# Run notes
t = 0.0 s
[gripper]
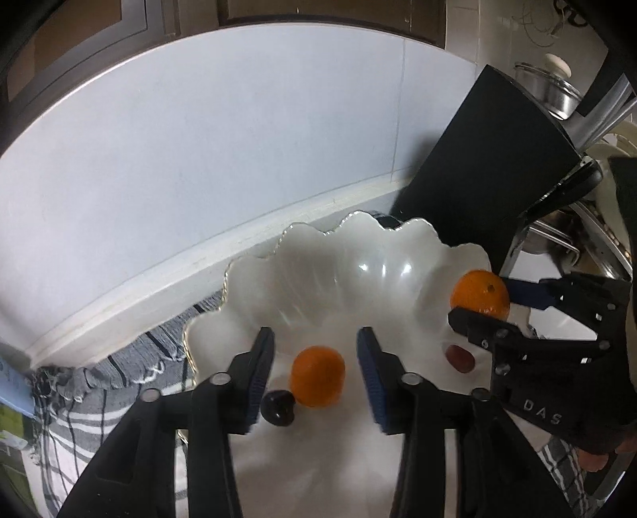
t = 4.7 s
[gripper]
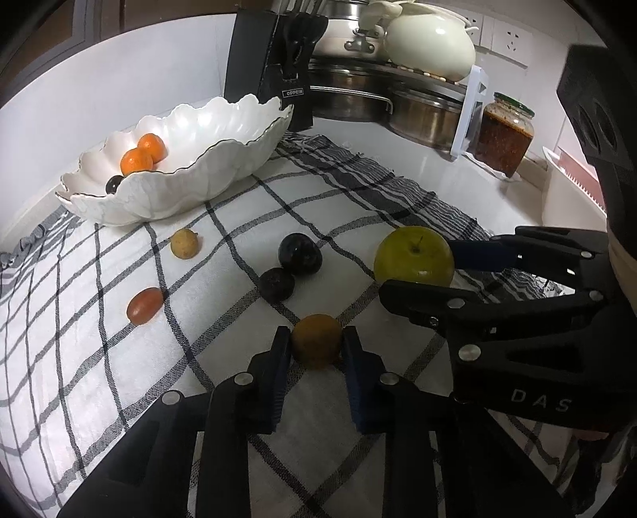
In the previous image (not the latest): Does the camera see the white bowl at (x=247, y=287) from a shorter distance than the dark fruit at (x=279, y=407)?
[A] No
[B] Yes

A

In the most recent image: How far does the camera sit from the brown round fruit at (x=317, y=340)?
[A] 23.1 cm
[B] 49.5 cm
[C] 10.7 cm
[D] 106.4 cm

C

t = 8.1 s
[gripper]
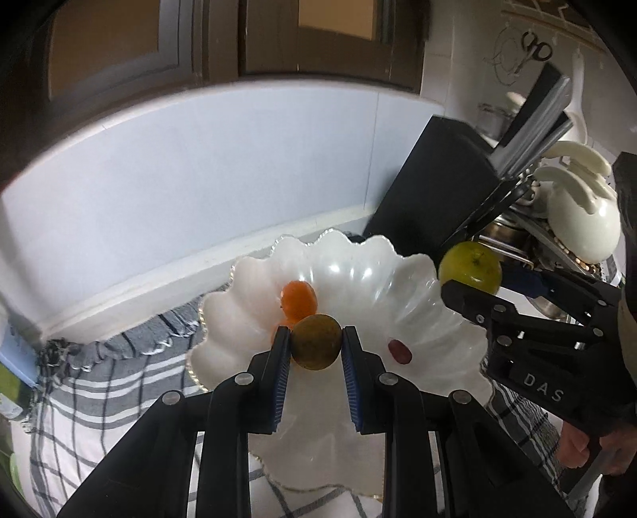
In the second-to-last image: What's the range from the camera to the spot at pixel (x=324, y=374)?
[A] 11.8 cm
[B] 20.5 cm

A

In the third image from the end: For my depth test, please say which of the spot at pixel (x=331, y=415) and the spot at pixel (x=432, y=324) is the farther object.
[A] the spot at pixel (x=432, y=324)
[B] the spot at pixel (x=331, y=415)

A

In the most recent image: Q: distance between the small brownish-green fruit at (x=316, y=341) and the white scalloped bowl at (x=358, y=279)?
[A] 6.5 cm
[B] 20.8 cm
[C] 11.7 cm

B

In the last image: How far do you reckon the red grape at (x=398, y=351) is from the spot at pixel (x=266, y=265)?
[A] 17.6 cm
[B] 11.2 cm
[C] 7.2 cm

A

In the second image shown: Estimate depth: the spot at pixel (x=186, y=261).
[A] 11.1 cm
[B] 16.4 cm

B

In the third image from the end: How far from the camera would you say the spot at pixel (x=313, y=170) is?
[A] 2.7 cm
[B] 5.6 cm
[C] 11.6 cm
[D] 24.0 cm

D

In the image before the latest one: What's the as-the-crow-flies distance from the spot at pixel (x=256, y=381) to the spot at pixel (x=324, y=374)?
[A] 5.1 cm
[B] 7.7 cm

A

